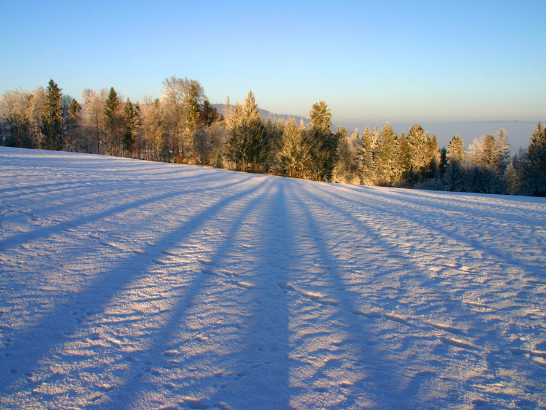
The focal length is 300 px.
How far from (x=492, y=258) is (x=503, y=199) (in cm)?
1051

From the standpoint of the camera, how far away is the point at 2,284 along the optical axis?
3.60 metres

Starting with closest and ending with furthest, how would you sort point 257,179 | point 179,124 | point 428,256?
point 428,256 → point 257,179 → point 179,124

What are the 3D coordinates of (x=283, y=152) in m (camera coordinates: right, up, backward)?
(1.46, 7.50, -42.34)

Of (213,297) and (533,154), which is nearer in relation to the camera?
(213,297)

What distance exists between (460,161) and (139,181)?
50.0 m

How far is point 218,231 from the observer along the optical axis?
6469 millimetres

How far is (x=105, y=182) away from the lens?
1102 cm

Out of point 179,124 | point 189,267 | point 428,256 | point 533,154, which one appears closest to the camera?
point 189,267

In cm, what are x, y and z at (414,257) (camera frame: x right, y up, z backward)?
(260, -96, -554)

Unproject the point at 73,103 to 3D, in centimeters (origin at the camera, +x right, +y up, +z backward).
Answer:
(-3052, 1549, -4514)

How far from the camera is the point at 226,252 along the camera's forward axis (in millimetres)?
5278

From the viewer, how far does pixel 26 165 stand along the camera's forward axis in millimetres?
12713

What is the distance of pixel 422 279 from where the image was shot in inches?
182

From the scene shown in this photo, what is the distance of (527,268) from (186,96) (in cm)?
4292

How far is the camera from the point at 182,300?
3655mm

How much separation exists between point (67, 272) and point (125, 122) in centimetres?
4905

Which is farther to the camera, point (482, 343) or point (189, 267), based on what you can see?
point (189, 267)

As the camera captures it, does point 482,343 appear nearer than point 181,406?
No

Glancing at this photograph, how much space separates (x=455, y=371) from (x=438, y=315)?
1010mm

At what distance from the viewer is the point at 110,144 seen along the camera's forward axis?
4832 cm

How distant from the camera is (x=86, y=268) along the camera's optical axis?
4218 millimetres

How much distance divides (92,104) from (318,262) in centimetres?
5314
